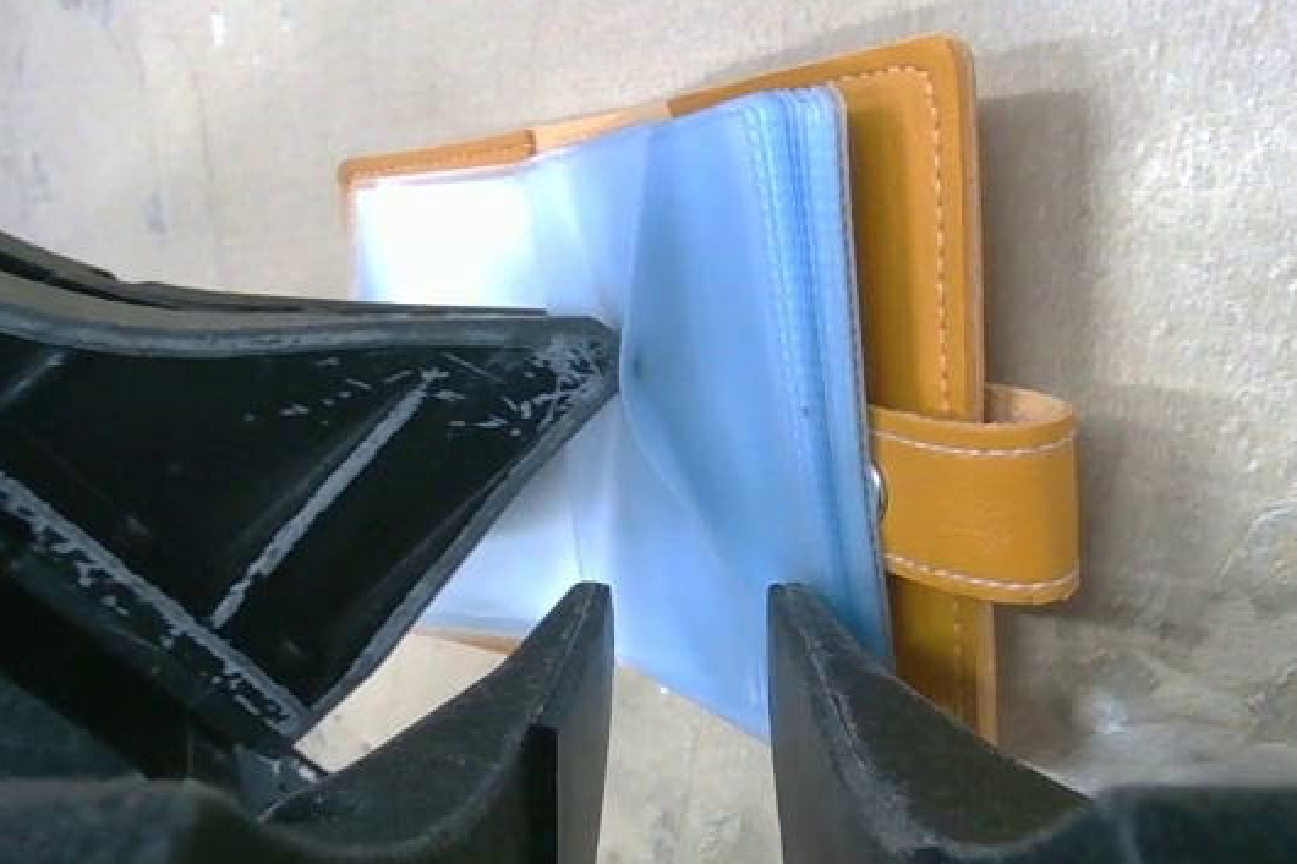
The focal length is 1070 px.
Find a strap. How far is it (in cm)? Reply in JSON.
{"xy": [980, 478], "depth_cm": 12.0}
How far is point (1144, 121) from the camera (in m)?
0.123
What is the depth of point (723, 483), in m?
0.157
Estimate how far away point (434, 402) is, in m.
0.164
